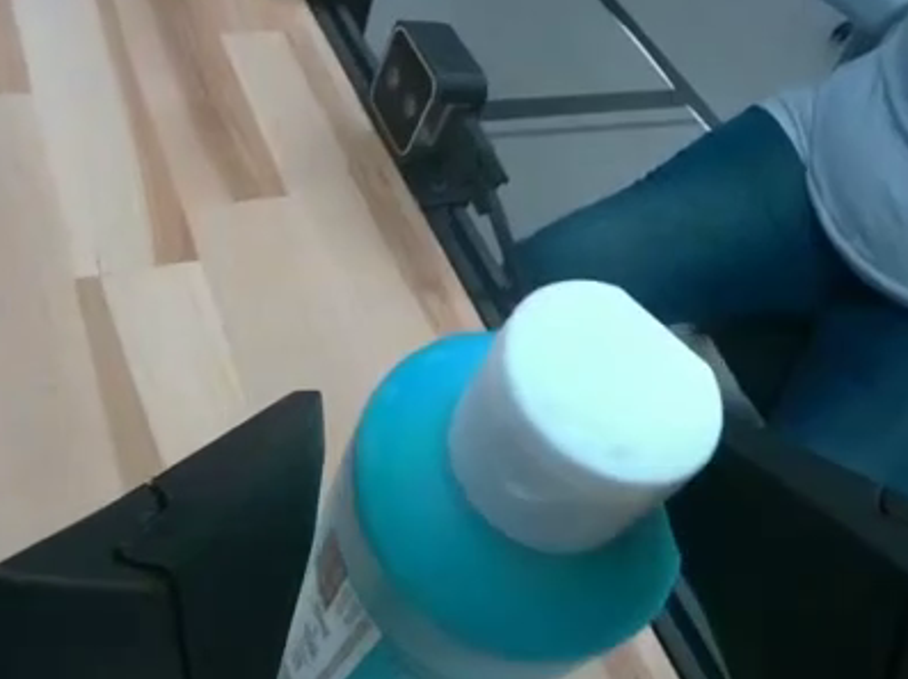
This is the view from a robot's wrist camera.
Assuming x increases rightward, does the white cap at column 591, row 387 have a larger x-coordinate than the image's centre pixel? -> yes
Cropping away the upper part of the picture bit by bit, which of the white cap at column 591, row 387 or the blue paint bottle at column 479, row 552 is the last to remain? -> the blue paint bottle
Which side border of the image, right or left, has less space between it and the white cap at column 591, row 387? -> right
